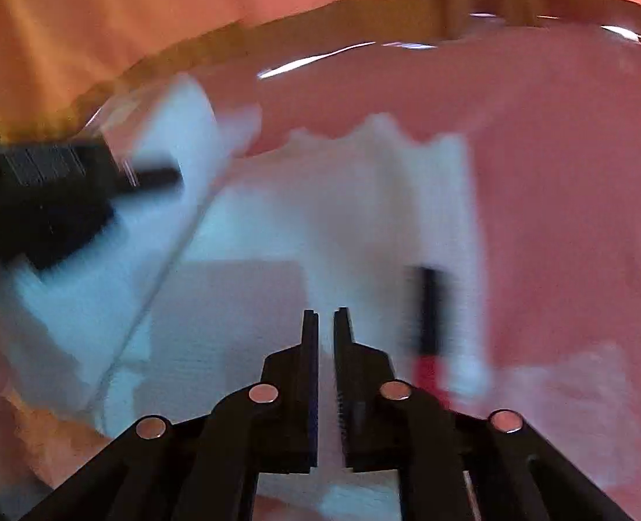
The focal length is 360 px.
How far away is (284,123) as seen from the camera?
0.359 meters

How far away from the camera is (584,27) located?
0.319 meters

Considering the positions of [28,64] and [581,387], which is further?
[28,64]

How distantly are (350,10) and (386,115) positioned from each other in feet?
0.672

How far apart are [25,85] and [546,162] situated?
0.886 metres

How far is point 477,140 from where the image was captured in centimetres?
25.7

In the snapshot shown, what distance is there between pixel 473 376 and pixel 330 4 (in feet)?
1.486

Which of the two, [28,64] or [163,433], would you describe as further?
[28,64]

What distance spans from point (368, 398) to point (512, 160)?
0.757 ft

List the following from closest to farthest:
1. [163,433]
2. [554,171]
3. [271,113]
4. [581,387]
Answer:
[163,433], [581,387], [554,171], [271,113]

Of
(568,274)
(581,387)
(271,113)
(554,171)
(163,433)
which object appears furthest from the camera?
(271,113)

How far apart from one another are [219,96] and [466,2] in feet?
1.207

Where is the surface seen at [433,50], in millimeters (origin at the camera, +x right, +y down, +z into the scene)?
(141, -255, 370)

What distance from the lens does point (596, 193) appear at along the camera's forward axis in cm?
19.4

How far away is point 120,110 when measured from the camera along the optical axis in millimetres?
564

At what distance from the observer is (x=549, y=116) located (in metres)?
0.250

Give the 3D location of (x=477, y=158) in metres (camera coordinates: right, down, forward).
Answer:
(0.120, -0.076, 0.245)

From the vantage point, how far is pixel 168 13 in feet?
1.385

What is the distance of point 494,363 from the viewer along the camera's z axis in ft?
0.523

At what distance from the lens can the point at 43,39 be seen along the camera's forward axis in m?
0.414

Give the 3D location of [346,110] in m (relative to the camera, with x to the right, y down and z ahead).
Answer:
(0.027, -0.152, 0.340)

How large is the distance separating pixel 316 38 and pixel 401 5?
0.419 ft

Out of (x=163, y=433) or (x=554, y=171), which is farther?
(x=554, y=171)
